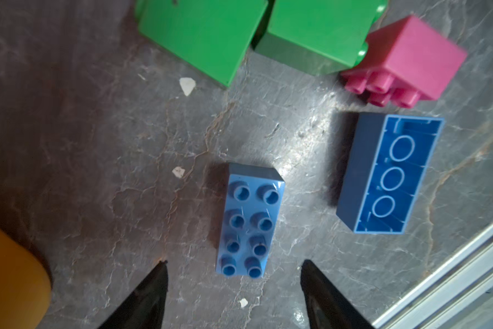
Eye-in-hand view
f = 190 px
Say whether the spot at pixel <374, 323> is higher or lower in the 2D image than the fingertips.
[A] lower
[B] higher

A

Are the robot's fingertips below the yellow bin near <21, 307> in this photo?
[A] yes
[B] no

B

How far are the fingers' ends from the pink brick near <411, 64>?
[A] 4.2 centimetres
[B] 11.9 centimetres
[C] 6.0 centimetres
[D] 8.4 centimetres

B

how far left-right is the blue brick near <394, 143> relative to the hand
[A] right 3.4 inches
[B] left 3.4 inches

A

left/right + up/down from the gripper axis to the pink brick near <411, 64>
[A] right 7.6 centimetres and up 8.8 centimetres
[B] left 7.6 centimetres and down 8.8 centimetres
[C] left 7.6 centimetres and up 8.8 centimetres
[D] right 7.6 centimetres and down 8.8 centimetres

A

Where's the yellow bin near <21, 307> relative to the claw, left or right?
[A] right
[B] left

B

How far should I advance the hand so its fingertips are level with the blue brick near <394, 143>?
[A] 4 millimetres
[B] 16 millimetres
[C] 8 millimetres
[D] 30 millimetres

D

